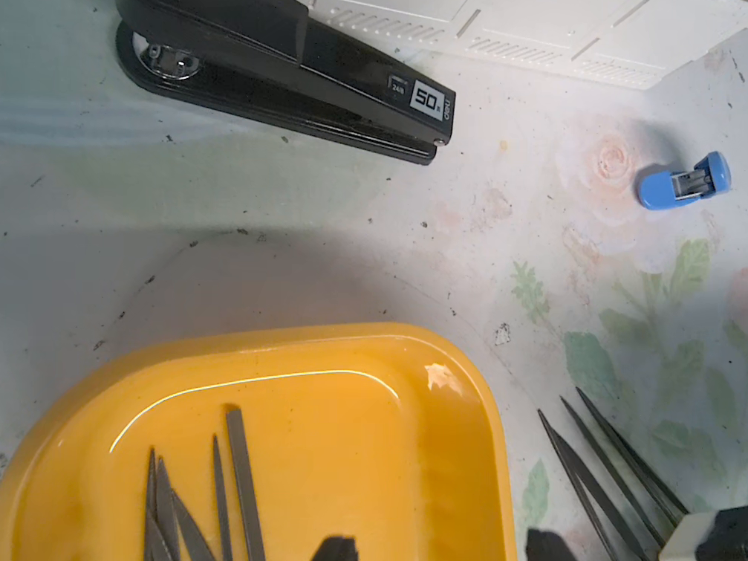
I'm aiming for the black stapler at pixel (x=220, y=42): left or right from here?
Left
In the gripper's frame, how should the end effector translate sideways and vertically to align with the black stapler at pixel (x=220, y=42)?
Left: 3.3in and up: 2.8in
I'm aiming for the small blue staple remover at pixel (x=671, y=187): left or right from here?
Right
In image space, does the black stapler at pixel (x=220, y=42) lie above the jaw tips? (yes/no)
Yes
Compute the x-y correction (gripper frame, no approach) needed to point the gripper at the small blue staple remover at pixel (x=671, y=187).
Right: 6.3in and down: 1.1in
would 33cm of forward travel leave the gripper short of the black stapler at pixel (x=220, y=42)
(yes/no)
No
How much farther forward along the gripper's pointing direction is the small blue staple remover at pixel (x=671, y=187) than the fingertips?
Roughly 10.4in
